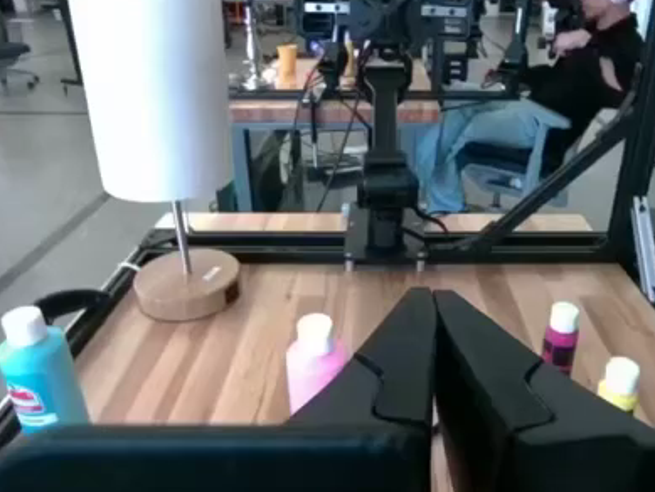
<question>To start with the rightmost of the two items in the image, which should the arm pick up, the pink bottle at (314, 352) or the white cap at (22, 322)? Format: JSON</question>
<answer>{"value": "the pink bottle"}</answer>
<question>Tap the white cap at (22, 322) on its side nearest the pink bottle at (314, 352). Does it scoot left or right as the camera sees it? Format: JSON</question>
<answer>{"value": "left"}</answer>
